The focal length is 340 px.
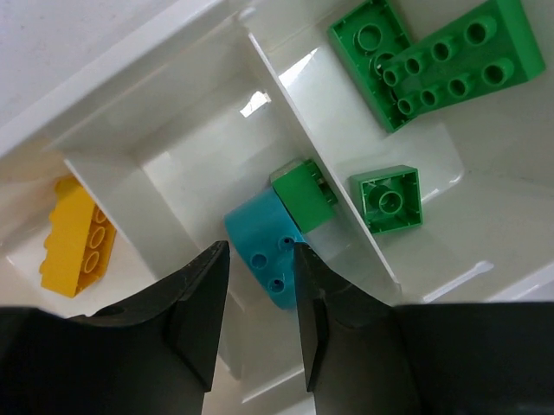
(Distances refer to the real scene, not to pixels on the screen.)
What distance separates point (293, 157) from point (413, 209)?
73mm

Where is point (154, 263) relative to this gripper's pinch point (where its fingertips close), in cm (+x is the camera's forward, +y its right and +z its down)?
(0.7, -5.2, 0.7)

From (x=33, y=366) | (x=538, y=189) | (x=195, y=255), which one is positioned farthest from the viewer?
(x=195, y=255)

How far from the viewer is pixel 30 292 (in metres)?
0.22

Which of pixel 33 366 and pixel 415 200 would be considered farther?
pixel 415 200

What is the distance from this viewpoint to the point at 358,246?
210 millimetres

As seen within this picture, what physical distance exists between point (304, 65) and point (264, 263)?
0.359 ft

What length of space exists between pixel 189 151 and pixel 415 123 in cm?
13.2

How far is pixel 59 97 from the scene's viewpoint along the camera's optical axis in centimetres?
11.3

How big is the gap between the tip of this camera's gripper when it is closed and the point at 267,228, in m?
0.02

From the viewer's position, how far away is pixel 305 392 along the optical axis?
131 millimetres

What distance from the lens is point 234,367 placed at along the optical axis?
0.16 meters

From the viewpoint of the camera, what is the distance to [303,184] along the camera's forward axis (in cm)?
16.7

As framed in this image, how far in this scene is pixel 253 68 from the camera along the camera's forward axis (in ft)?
0.59

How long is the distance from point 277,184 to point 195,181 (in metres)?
0.06

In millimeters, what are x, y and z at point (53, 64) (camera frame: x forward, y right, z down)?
(185, -125, -82)

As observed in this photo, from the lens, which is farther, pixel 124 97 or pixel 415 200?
pixel 415 200

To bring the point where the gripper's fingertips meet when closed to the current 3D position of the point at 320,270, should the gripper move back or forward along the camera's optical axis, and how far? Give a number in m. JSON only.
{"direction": "back", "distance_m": 0.043}

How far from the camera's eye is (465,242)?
15.3 cm

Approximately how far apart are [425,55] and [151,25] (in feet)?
0.35

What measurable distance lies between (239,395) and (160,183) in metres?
0.12

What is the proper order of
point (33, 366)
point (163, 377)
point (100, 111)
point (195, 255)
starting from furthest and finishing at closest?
point (195, 255)
point (100, 111)
point (163, 377)
point (33, 366)

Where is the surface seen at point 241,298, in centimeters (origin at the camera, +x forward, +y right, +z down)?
(21.9, -2.4, 5.6)

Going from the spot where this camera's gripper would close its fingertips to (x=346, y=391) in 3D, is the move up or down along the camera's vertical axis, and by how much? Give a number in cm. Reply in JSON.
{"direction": "down", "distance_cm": 1.7}

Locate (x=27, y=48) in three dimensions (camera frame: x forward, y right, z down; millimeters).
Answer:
(183, -137, -89)

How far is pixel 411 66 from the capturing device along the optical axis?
15.0 centimetres

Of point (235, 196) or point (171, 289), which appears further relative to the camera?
point (235, 196)
